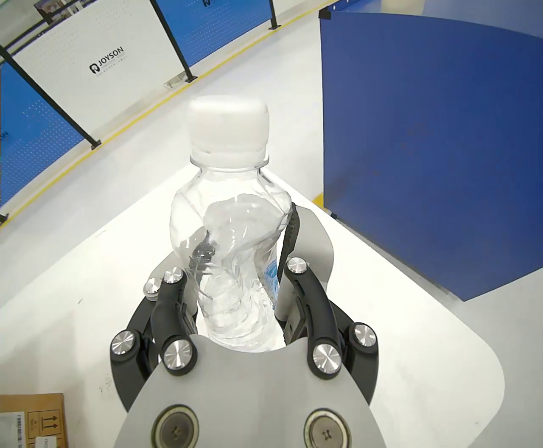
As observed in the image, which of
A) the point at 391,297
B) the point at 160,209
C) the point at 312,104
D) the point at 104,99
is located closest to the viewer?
the point at 391,297

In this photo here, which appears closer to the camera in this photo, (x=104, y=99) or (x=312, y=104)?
(x=312, y=104)

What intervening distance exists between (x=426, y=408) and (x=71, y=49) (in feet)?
10.13

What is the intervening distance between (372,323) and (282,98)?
1.94 m

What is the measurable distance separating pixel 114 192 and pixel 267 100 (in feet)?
5.07

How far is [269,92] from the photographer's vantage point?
6.139ft

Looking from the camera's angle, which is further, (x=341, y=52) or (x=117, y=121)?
(x=117, y=121)

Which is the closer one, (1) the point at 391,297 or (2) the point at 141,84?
(1) the point at 391,297

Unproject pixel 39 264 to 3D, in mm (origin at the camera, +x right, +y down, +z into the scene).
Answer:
(-1735, 360, 1534)

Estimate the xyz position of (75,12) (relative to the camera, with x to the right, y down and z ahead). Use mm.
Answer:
(-1673, -1887, 1619)

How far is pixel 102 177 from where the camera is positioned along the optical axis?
74.95 inches

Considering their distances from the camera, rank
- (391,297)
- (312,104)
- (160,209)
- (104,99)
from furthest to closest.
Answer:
(104,99) > (312,104) > (160,209) > (391,297)

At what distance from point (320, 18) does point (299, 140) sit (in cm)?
103.1

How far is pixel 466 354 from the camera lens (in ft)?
0.61

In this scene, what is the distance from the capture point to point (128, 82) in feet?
7.17

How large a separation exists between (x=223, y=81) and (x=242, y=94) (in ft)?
1.55

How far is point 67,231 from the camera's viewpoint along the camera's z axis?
1.65 metres

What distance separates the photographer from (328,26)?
0.41 m

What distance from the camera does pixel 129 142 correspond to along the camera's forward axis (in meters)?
2.09

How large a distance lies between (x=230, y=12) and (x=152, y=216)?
315.0 centimetres

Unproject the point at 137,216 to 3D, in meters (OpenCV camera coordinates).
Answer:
(-0.262, -0.004, 0.437)

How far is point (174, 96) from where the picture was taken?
2389mm

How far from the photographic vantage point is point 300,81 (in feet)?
6.01
